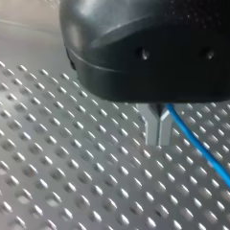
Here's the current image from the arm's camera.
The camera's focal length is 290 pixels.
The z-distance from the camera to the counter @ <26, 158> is 22.8 cm.
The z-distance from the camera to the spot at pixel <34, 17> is 35.4 cm.
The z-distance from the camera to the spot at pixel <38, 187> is 21.4 cm.
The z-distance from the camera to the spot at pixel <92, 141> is 24.9 cm.
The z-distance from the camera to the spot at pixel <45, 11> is 36.6 cm.
